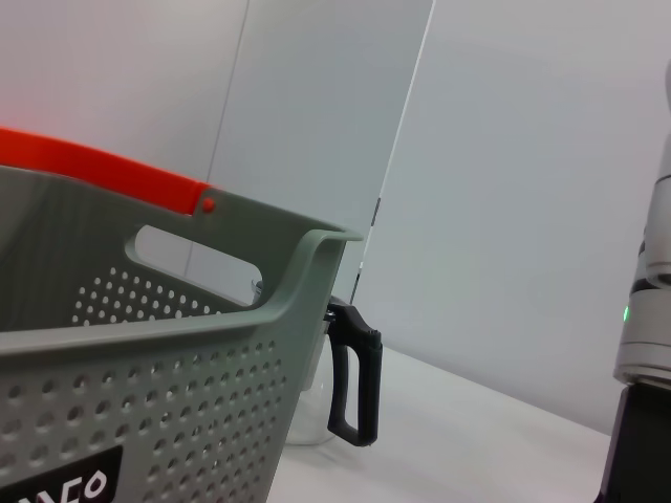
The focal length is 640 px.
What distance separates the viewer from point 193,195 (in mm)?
407

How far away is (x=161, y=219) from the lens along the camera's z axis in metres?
0.41

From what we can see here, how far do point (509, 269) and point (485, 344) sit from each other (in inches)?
4.21

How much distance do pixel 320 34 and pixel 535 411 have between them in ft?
1.71

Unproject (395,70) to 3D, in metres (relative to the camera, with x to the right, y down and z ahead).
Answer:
(0.091, -0.254, 0.879)

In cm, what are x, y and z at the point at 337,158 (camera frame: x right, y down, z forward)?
(1.0, -12.3, 80.8)

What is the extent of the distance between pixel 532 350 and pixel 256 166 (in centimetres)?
44.9

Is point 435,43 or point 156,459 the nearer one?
point 156,459

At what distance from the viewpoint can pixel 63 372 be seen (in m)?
0.18

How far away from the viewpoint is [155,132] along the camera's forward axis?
20.91 inches

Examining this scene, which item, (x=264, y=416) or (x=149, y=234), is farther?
(x=149, y=234)

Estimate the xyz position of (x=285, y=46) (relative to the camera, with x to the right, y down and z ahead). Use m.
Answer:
(-0.044, -0.213, 0.652)

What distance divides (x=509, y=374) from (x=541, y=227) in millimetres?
201

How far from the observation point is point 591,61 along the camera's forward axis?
2.701 ft

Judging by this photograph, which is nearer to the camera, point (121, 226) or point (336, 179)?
point (121, 226)

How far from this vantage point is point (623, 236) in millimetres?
804

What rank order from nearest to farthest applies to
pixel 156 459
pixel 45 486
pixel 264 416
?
pixel 45 486
pixel 156 459
pixel 264 416

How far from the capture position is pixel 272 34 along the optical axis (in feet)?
2.06

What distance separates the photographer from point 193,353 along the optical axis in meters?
0.23

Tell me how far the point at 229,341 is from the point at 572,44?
748mm

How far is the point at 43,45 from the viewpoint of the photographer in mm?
423

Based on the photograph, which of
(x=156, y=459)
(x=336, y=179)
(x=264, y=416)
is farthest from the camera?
(x=336, y=179)

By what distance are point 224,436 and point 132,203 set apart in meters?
0.21
